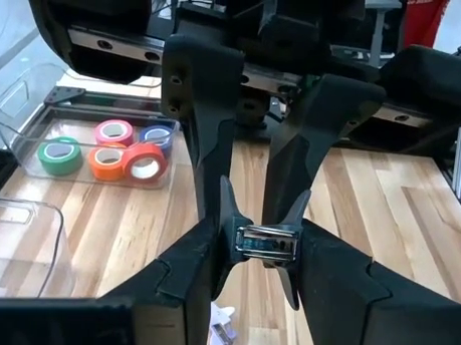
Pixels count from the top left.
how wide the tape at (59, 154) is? approx. 5.5 cm
